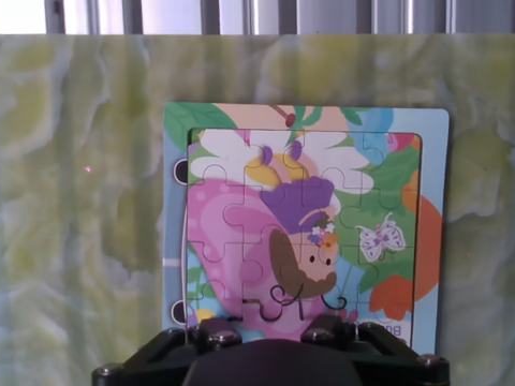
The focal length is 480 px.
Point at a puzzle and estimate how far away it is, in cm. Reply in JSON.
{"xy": [306, 229], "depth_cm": 26.1}
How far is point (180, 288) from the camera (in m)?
0.26
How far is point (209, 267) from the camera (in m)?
0.26
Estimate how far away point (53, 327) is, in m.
0.27
